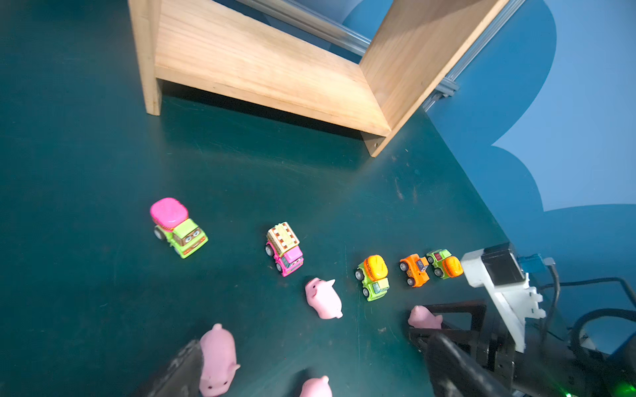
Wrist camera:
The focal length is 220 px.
- true distance the pink truck located at (281, 247) to the pink pig located at (323, 299) (centimetres): 7
- the pink pig located at (323, 299) width (real) (centimetres): 3
